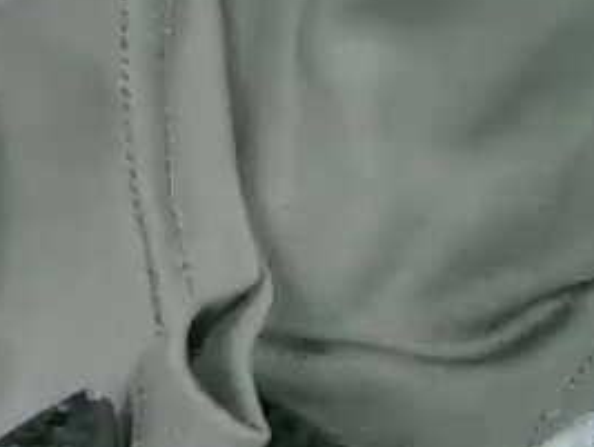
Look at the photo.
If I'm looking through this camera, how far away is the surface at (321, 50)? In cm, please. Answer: The surface at (321, 50) sits about 15.9 centimetres away.
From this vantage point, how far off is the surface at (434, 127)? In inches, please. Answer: Around 6.3 inches.
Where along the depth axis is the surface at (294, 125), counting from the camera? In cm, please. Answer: Estimated at 16.2 centimetres.
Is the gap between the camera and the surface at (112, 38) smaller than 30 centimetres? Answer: Yes.
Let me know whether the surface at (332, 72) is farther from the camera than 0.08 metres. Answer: Yes.
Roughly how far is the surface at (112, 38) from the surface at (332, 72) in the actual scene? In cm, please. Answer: That's roughly 3.4 centimetres.
